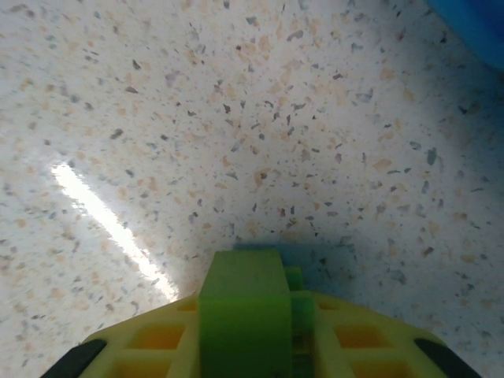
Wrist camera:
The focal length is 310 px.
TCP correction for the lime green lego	0.4cm to the left and 2.3cm up
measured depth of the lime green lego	6.4cm
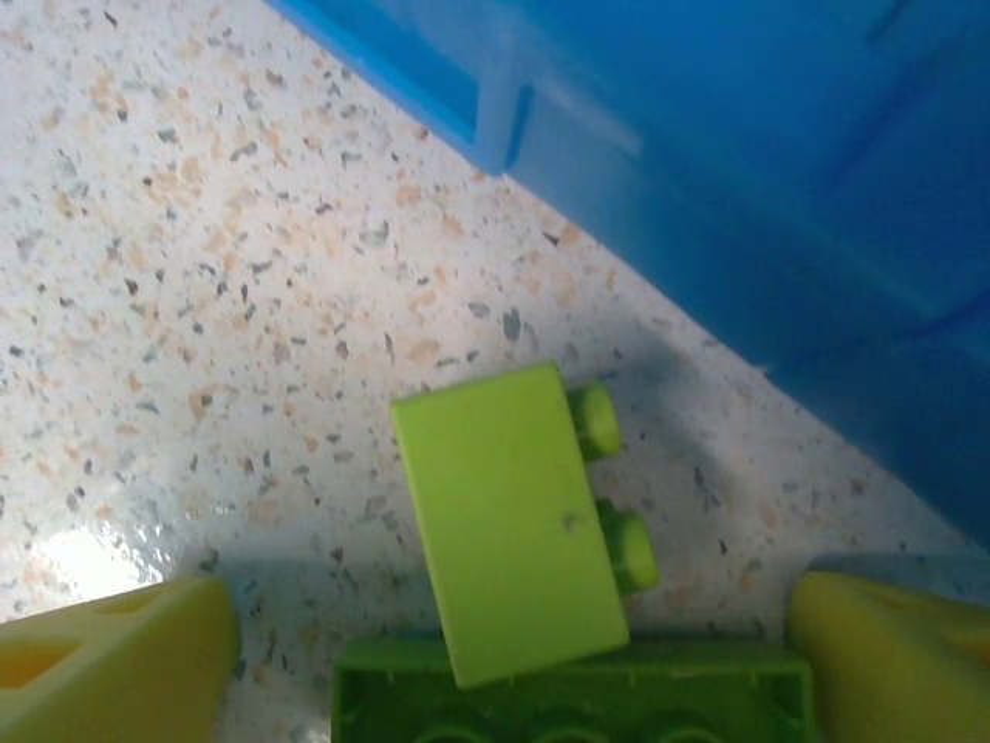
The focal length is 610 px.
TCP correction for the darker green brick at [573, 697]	1.0cm to the right and 0.7cm down
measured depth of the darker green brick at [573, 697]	8.6cm
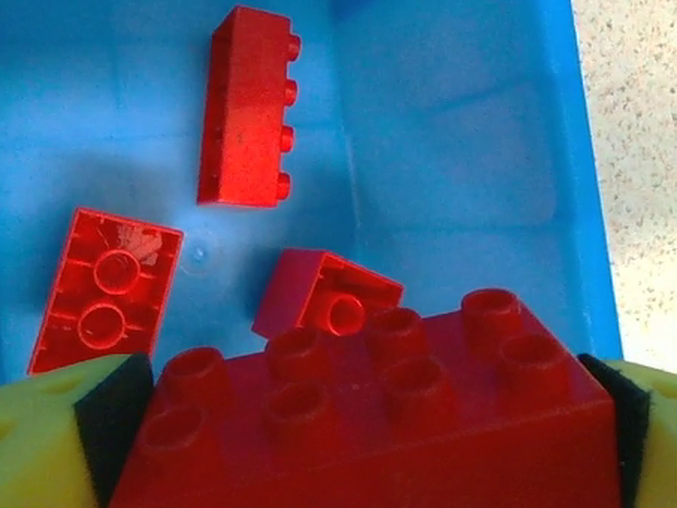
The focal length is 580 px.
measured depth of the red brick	8.0cm
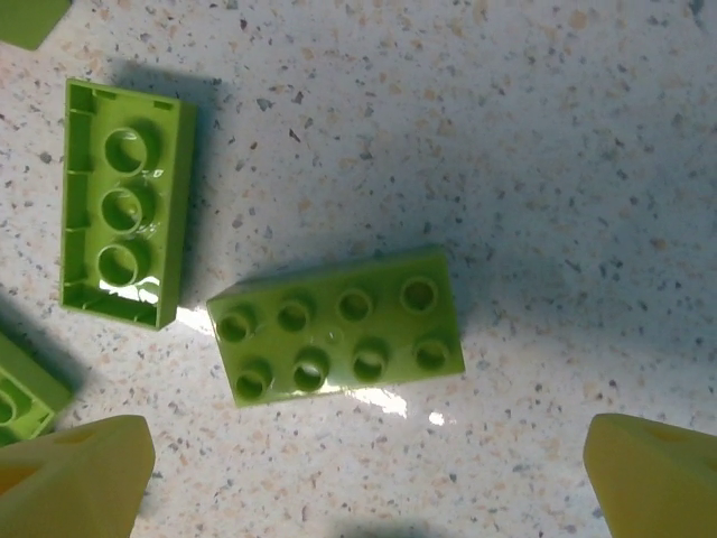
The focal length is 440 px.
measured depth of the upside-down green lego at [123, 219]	12.4cm
